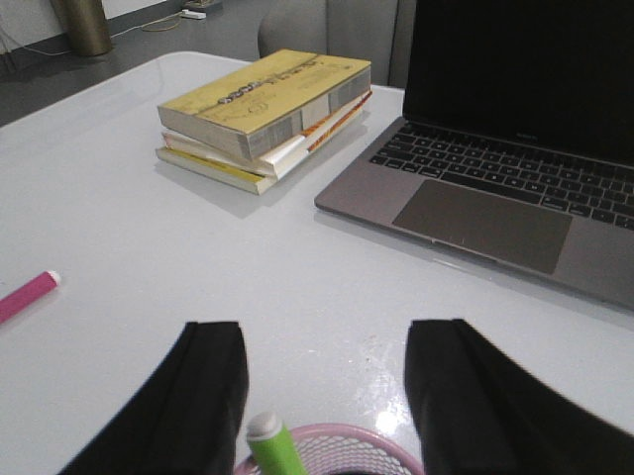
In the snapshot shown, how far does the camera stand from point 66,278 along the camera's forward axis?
425 mm

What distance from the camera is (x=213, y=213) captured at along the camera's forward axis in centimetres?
48.9

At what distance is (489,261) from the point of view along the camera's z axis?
1.335ft

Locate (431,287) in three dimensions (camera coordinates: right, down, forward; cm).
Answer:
(9.5, 4.9, 39.3)

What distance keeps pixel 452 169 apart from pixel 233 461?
457 mm

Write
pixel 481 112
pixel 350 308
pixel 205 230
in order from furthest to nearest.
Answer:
pixel 481 112 > pixel 205 230 > pixel 350 308

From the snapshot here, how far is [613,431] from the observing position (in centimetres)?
7.2

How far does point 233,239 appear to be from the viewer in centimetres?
45.4

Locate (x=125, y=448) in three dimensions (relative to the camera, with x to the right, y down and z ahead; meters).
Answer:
(-0.029, 0.034, 0.075)

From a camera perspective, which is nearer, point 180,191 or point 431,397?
point 431,397

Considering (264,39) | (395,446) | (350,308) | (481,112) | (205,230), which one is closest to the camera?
(395,446)

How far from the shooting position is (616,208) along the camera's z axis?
1.461 ft

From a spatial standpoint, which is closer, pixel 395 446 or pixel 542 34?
pixel 395 446

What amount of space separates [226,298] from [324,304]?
0.080 m

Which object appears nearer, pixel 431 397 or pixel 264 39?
pixel 431 397

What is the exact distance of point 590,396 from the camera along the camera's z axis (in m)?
0.313

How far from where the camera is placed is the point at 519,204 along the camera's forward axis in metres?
0.458

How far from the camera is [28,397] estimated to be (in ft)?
1.096

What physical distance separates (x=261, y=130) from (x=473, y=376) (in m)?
0.413

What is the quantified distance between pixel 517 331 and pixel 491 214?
0.128 metres

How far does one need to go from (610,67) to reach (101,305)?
514mm

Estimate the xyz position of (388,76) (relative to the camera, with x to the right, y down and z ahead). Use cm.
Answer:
(15.6, -31.1, 101.7)

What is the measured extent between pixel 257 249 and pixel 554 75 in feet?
1.155
